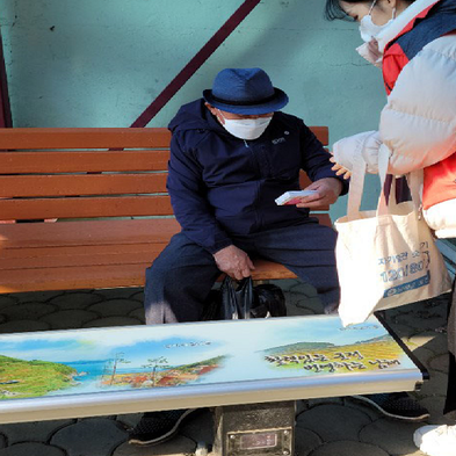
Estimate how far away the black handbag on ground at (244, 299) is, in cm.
256.2
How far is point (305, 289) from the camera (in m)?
3.799
